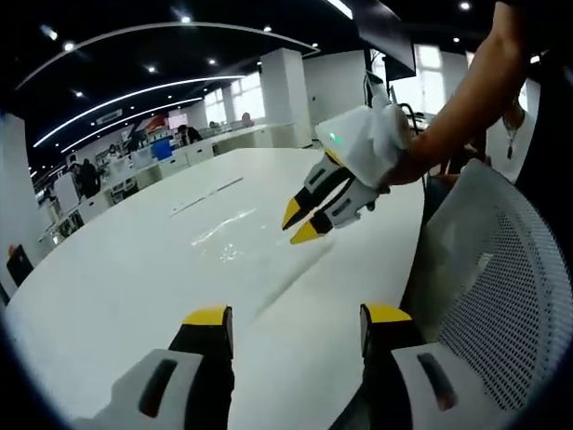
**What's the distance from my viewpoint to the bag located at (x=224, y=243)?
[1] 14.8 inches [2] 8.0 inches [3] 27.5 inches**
[1]

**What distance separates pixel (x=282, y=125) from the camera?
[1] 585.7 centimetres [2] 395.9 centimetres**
[2]

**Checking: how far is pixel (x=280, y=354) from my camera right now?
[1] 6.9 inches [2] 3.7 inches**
[1]

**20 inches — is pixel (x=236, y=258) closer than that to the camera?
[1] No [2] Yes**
[2]

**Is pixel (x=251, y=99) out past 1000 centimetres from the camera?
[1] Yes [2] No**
[2]

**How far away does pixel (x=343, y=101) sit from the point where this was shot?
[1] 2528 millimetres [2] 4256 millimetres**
[2]

